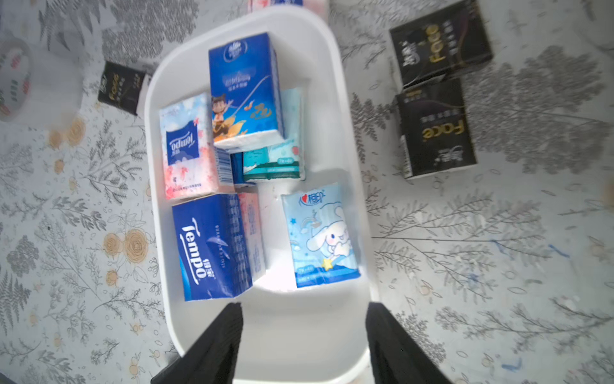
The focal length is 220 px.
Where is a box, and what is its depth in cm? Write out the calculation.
Position in the image: (436, 139)
Opposite edges: (423, 86), (440, 170)
Apparent span = √((440 - 423)² + (170 - 86)²) = 86 px
Actual span ≈ 6.1 cm
Distance from the camera = focal length · actual span / apparent span = 220 · 6.1 / 86 = 15.6 cm
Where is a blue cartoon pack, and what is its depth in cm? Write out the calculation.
Position in the image: (320, 244)
Opposite edges: (290, 243), (347, 230)
Apparent span = √((347 - 290)² + (243 - 230)²) = 58 px
Actual span ≈ 4.6 cm
Distance from the camera = focal length · actual span / apparent span = 220 · 4.6 / 58 = 17.4 cm
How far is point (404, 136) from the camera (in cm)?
16.8
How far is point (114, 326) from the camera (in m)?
0.269
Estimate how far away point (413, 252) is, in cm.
18.4
